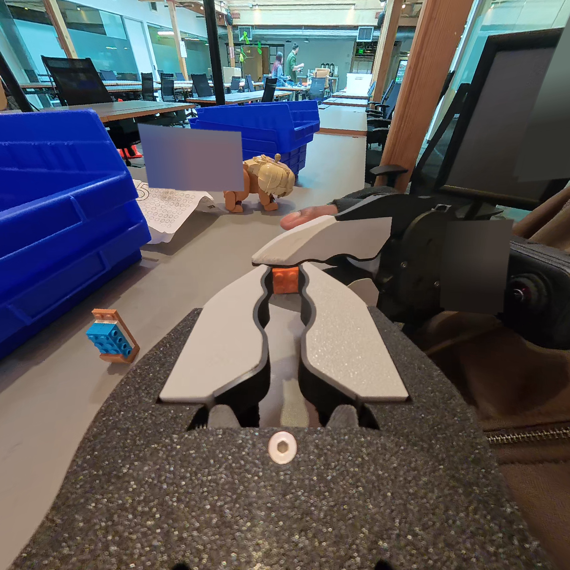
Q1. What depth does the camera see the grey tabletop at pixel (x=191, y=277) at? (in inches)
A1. It's about 11.0 inches away.

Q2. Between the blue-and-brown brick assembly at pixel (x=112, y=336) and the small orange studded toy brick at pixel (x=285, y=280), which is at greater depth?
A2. The farther one is the blue-and-brown brick assembly.

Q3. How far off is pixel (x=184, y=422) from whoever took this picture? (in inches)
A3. Close to 2.3 inches.

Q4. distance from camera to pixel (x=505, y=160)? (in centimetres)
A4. It's roughly 54.8 centimetres from the lens.

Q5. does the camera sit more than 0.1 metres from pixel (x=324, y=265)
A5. Yes.

